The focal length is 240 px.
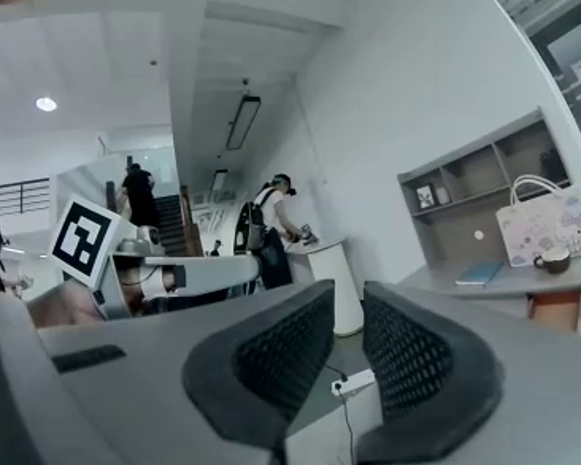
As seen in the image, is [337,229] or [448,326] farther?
[337,229]

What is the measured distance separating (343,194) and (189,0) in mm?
1857

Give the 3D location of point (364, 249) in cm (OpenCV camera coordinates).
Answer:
(62.0, 16.6, 201.4)

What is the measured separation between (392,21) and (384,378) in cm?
179.7

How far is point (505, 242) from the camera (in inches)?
29.00

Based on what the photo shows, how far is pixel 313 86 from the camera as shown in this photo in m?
2.064

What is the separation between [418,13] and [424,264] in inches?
64.47

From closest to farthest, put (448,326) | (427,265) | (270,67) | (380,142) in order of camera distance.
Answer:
(448,326) < (427,265) < (380,142) < (270,67)

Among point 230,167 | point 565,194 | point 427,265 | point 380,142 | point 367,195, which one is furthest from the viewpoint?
point 230,167

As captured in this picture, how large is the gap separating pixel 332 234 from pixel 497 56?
204.0 centimetres

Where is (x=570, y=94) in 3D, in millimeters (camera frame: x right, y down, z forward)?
(3389, -1508, 1283)

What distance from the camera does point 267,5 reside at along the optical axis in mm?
1276

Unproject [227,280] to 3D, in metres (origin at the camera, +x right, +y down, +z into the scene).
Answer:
(-0.052, 0.040, 0.210)

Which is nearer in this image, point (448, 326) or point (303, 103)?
point (448, 326)

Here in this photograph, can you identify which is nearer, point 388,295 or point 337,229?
point 388,295

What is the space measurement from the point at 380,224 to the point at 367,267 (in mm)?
464

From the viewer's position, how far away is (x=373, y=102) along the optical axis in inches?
56.44

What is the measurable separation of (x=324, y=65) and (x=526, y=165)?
186.4cm

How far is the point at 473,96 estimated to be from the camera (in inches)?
31.74

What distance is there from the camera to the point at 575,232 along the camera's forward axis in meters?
0.477

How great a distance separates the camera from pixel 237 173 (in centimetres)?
505.1

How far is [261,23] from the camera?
5.102 feet

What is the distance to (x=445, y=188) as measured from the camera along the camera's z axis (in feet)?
3.505
